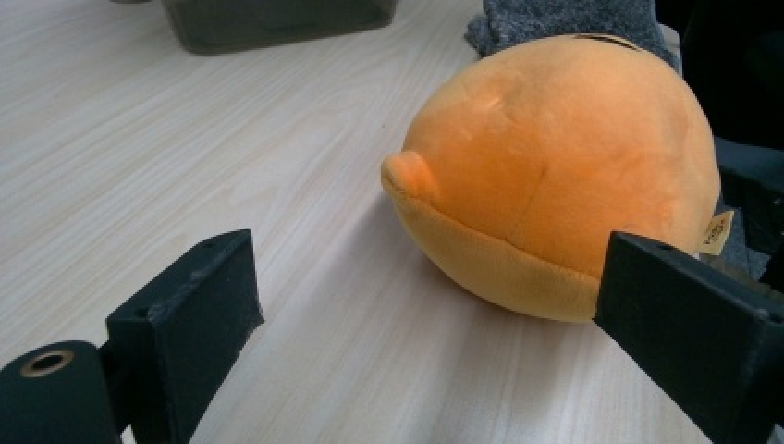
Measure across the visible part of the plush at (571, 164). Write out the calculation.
Physical span: about 12.6 cm
Opposite edges: (429, 258), (689, 88)
Span in the image = sqrt((689 - 429)^2 + (258 - 88)^2) = 311 px
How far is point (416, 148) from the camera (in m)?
0.159
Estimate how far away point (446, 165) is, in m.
0.147
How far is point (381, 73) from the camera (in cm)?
32.8
